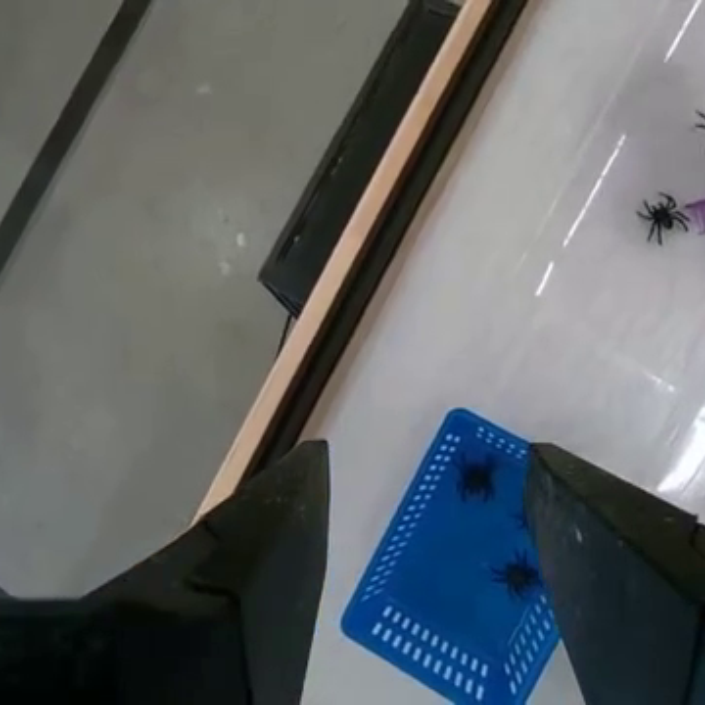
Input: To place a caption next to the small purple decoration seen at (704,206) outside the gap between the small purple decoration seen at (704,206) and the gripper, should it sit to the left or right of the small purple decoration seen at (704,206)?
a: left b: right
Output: b
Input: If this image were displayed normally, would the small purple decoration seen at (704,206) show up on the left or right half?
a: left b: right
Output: b
